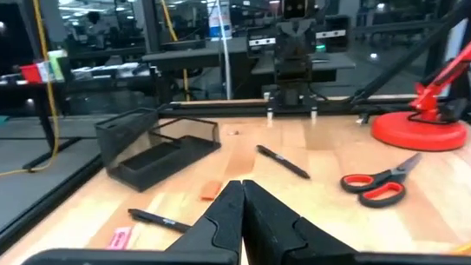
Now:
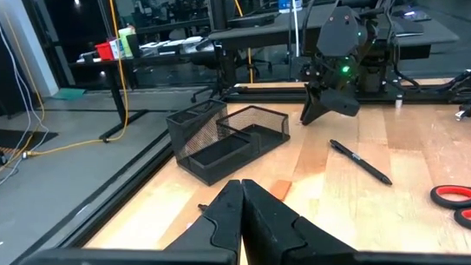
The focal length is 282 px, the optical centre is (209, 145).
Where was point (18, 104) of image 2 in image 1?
out of view
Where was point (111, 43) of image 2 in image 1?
[39, 65]
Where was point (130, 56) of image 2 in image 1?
[61, 79]
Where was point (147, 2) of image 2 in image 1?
[82, 29]
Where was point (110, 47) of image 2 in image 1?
[38, 69]
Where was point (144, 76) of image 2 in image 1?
[78, 104]
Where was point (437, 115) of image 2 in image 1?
[343, 123]
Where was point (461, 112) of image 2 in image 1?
[361, 119]
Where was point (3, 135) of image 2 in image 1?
out of view
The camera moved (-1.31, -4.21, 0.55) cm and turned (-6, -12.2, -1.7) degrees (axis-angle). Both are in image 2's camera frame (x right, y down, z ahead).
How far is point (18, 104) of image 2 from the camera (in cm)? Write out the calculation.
Same point in image 1: out of view, so can't triangulate
Depth ≈ 397.6 cm
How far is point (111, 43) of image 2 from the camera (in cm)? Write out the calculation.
Same point in image 1: (39, 65)
Lens distortion: small
Without the rotation = (39, 65) rotated by (6, 12.2, 1.7) degrees = (111, 38)
Disparity in y = 38 - 43 = -5 px, too small to triangulate
Depth ≈ 226.6 cm
